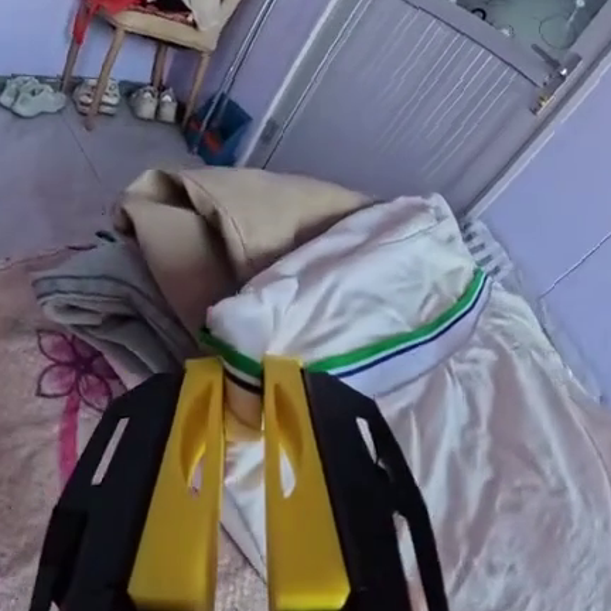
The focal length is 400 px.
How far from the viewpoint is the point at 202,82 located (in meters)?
1.708

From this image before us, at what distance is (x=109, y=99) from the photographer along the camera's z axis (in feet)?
5.194

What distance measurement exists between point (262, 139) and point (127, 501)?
1.777m

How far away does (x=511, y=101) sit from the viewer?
41.45 inches

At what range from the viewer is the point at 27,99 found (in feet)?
4.335

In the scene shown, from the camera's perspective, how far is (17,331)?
0.714ft

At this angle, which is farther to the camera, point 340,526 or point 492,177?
point 492,177

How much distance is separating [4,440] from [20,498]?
0.115 feet

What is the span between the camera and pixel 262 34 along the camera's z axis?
4.901 ft

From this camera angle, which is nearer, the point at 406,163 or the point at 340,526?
the point at 340,526

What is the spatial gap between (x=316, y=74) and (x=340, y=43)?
0.155 metres

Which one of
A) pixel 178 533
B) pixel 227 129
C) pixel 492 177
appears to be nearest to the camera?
pixel 178 533

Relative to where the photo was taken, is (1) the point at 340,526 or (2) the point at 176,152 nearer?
(1) the point at 340,526

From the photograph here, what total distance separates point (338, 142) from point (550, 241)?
809mm

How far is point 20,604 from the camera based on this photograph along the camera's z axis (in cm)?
12.5

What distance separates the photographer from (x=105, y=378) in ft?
0.755

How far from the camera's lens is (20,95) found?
1319 mm

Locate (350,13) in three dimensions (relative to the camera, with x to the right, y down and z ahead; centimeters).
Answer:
(19.7, -107.4, 128.4)

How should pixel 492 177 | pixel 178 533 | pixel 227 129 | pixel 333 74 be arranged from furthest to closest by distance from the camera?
pixel 227 129, pixel 333 74, pixel 492 177, pixel 178 533

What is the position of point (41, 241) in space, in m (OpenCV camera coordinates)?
(-0.761, -0.214, 1.007)

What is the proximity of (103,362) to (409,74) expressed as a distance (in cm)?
137.3

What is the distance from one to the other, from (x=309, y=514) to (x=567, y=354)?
1071mm

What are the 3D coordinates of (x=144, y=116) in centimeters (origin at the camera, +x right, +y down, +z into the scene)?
(-74.2, -94.3, 174.9)
